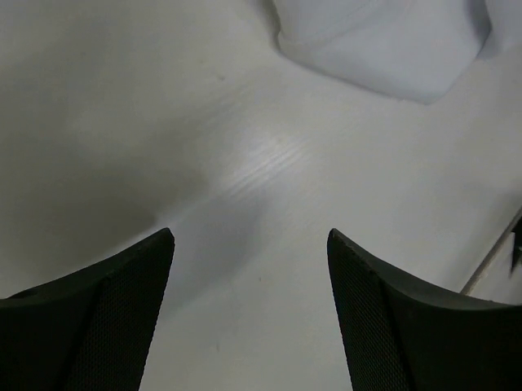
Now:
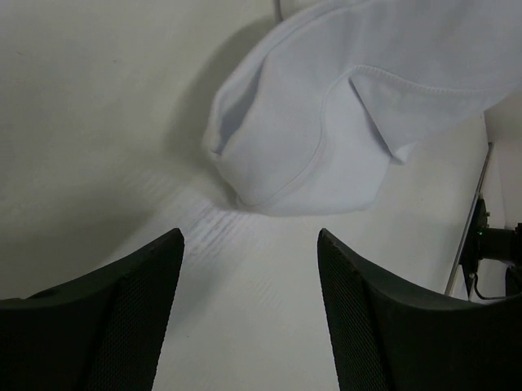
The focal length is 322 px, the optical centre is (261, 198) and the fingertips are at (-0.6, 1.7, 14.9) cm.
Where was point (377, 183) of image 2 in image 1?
[453, 73]
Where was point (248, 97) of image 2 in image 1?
out of view
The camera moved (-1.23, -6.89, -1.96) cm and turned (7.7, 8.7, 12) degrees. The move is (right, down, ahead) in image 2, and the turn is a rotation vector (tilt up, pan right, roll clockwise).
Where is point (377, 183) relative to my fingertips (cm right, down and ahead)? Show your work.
Match in image 1: (453, 73)
Lens distortion: small
Corrected for the turn = (453, 73) rotated by (-7.7, -8.7, -12) degrees = (363, 99)
Disparity in y = 99 - 183 = -84 px
Pixels from centre = 99 - 198 = -99 px
Depth = (focal length * move down - pixels from centre * move ahead) / disparity = (322 * (-6.89) - (-99) * (-1.96)) / (-84) = (-2218.58 - 194.04) / (-84) = -2412.62 / (-84) = 28.7 cm
Right of the camera = (x - centre x) * depth / focal length = (377 - 261) * 28.7 / 322 = 10.3 cm
Down from the camera = (y - centre y) * depth / focal length = (183 - 198) * 28.7 / 322 = -1.3 cm
Offset = (right, down, depth) - fingertips = (10.3, -1.3, 28.7) - (-0.6, 1.7, 14.9) = (10.9, -3.0, 13.8) cm
Between the fingers? no
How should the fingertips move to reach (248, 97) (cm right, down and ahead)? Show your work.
Match in image 1: out of view, so can't triangulate
Estimated depth ~ 18.1 cm
Right of the camera = (x - centre x) * depth / focal length = (248 - 261) * 18.1 / 322 = -0.7 cm
Down from the camera = (y - centre y) * depth / focal length = (97 - 198) * 18.1 / 322 = -5.7 cm
Offset = (right, down, depth) - fingertips = (-0.7, -5.7, 18.1) - (-0.6, 1.7, 14.9) = (-0.1, -7.4, 3.2) cm
Between the fingers? no
